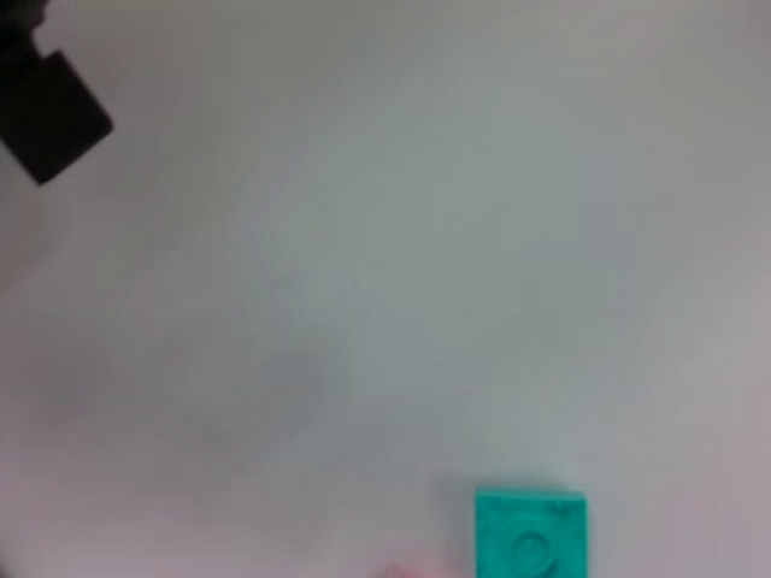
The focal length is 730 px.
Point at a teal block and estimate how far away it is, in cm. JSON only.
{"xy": [531, 532], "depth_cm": 21.1}
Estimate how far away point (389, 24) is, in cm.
23.1
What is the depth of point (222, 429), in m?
0.237
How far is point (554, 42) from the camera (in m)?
0.221
